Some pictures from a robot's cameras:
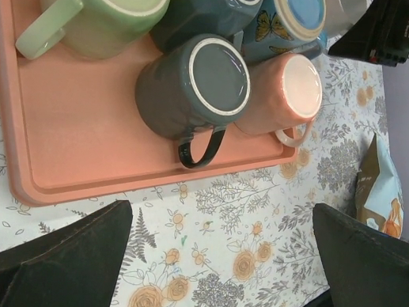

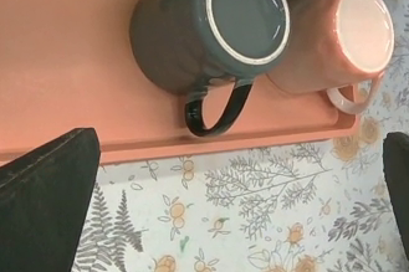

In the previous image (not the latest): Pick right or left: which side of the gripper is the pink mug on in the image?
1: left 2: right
2: right
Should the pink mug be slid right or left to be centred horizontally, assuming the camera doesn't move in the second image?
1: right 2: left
2: left
